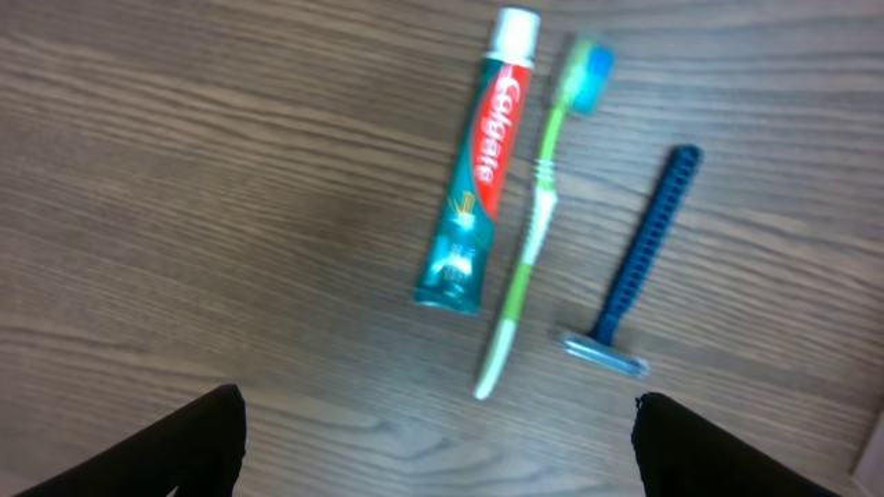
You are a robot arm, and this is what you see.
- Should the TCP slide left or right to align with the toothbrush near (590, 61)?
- Right
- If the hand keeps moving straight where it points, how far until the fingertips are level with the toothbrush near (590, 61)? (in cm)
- 14.5 cm
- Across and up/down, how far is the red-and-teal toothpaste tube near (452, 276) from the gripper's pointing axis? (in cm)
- Right 0.5 cm; down 3.9 cm
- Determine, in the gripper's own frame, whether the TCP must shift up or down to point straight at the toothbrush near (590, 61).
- Up
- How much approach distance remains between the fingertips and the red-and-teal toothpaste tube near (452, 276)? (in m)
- 0.125 m
